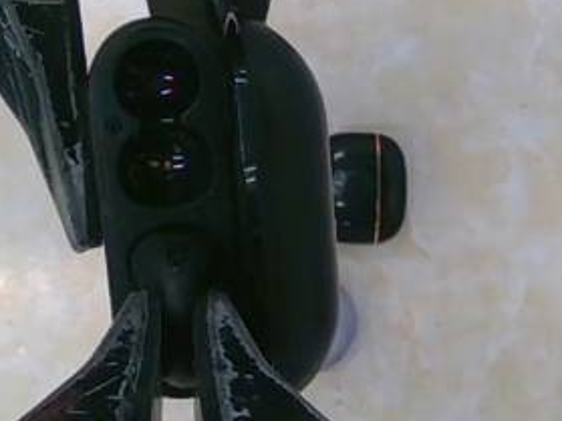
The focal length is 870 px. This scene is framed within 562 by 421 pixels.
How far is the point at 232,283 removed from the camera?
0.146 m

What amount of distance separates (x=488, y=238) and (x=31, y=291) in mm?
225

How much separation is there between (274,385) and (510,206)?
356 mm

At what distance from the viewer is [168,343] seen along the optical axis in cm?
11.7

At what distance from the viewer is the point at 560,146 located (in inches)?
17.48

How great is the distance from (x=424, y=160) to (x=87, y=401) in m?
0.358

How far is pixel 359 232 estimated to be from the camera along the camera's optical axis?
414mm

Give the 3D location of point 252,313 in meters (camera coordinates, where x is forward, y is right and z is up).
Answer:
(0.140, -0.005, -0.016)

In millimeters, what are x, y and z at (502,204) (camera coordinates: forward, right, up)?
(439, 108, 3)

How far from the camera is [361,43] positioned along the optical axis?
0.443m

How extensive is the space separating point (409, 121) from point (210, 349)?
33.9cm

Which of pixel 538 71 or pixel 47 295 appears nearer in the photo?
pixel 47 295

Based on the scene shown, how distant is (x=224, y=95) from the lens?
0.146 meters

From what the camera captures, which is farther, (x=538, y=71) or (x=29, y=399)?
(x=538, y=71)

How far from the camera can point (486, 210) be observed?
1.437 ft

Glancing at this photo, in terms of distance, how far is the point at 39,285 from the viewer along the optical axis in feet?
1.377

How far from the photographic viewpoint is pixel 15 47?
149mm

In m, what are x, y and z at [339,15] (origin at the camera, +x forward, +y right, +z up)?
(0.444, 0.029, 0.099)

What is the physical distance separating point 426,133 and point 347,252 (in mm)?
71

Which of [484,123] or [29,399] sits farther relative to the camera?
[484,123]

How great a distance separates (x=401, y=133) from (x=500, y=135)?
1.93 inches
